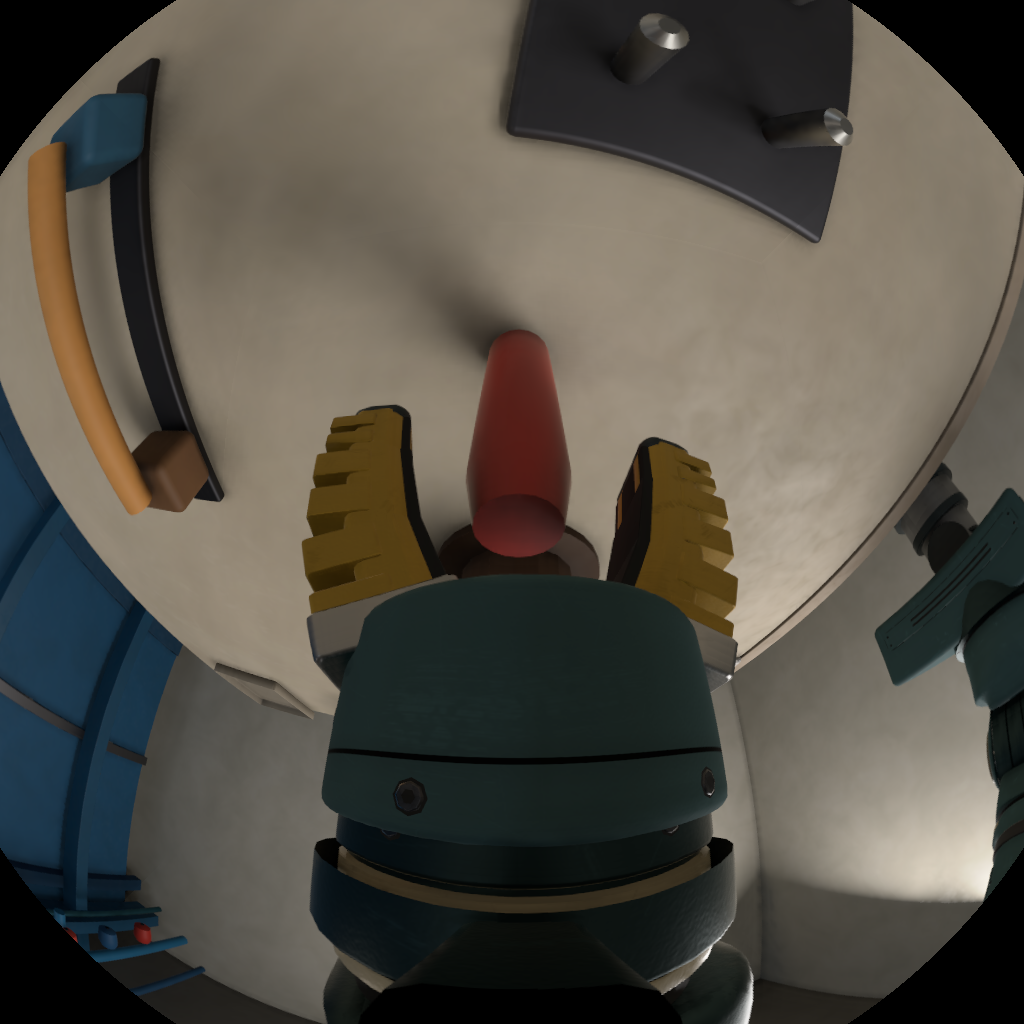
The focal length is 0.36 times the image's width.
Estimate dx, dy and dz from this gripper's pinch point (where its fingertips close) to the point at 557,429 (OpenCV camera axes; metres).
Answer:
(0.011, -0.015, 0.002)

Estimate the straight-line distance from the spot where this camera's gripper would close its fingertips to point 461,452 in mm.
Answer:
134

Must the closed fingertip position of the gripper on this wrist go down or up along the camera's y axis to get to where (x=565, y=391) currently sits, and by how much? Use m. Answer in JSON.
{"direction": "up", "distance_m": 0.059}

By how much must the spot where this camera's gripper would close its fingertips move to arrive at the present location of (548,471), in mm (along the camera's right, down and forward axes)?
(6, 2, -17)

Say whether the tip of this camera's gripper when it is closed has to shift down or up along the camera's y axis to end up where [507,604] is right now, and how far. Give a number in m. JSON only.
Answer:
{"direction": "down", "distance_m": 0.024}

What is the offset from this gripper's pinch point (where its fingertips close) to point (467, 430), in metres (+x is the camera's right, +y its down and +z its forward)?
(-0.032, -0.039, 0.113)

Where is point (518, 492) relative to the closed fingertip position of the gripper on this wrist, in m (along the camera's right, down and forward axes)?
(-0.002, 0.008, -0.024)

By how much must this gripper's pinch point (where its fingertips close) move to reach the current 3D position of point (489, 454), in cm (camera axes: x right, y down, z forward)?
(-1.0, -0.4, -1.3)

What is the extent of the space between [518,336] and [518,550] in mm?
119

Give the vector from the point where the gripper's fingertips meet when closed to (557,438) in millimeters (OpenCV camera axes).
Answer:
(11, -10, -3)

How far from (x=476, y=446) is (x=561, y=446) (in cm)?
2.6

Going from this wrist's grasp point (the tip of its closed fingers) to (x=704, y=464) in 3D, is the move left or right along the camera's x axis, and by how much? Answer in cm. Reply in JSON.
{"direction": "right", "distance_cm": 5.8}

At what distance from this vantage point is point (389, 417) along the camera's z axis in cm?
10.1

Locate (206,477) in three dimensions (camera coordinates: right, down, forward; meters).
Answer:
(-0.251, -0.028, 0.229)

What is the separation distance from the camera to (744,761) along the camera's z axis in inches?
81.72

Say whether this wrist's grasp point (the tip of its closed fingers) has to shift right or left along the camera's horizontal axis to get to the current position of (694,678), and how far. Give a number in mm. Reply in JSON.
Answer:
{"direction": "right", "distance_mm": 22}

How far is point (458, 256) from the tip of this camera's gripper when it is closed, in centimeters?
12.6

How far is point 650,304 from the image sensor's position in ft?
0.553

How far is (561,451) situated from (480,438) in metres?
0.026

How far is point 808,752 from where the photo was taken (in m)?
1.523
